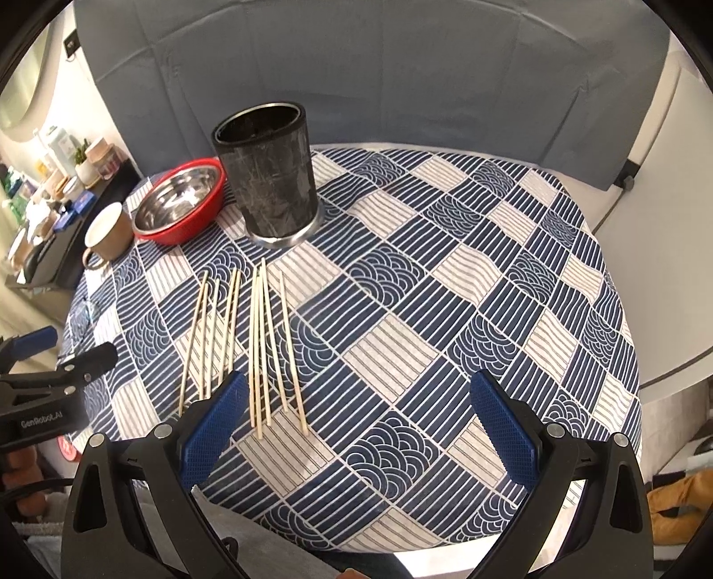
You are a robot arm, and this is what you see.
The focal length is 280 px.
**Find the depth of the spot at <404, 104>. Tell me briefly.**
The spot at <404, 104> sits about 37.7 cm away.

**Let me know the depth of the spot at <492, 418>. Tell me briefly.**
Roughly 8.5 cm from the viewpoint.

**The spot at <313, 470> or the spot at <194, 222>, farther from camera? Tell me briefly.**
The spot at <194, 222> is deeper.

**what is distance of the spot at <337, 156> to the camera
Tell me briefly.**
About 44.7 cm.

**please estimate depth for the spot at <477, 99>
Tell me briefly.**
That's 34.4 cm.

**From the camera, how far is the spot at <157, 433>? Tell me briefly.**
About 6.2 cm from the camera.

